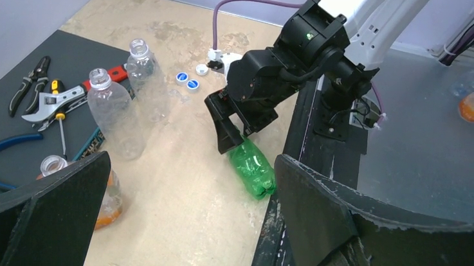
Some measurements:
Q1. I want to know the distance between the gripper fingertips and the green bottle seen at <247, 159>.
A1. about 38.2 centimetres

